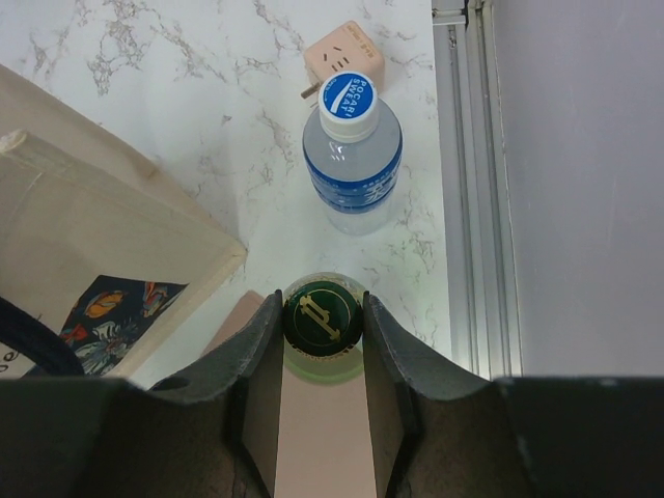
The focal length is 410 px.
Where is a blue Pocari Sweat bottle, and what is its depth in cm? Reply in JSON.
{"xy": [351, 139], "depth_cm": 21.3}
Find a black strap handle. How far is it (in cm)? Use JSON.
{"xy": [24, 332], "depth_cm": 18.8}
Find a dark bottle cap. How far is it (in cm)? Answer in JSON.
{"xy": [322, 313], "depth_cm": 13.3}
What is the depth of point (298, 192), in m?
0.412
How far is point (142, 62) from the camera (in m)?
0.452
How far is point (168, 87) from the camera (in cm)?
44.4
